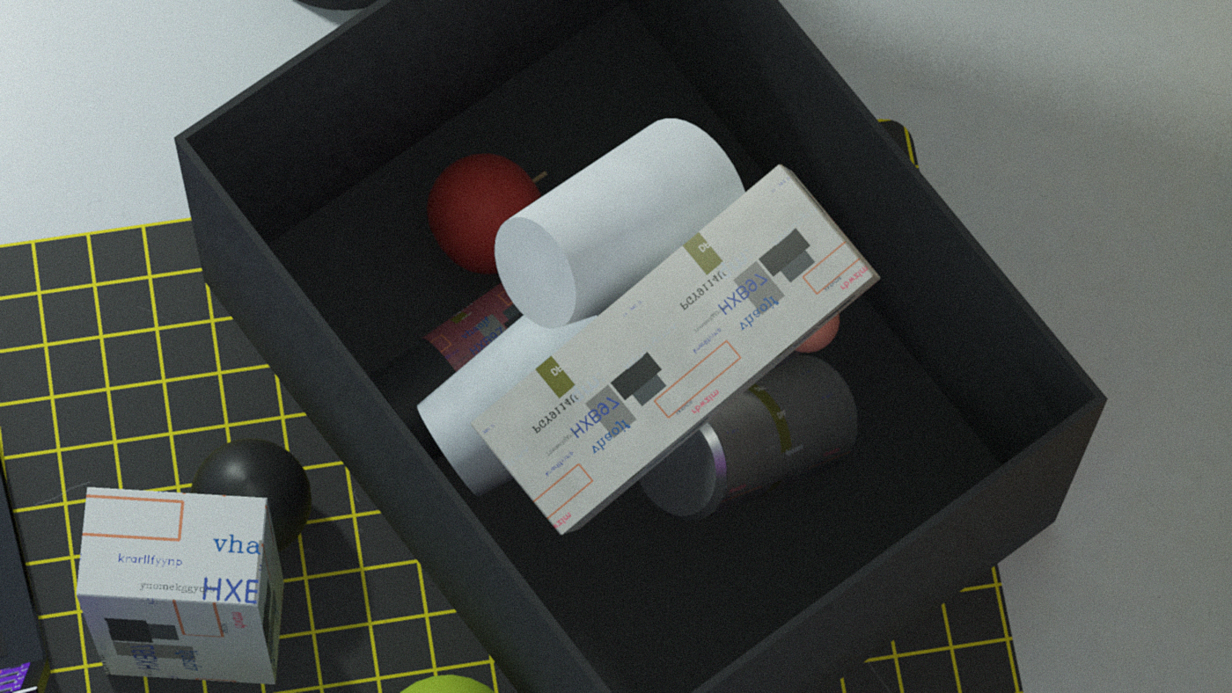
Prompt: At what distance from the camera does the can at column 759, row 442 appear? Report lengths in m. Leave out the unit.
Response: 2.22

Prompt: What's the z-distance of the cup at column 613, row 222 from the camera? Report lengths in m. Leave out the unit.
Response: 2.10

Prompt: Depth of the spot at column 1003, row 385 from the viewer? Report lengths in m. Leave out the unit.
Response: 2.23

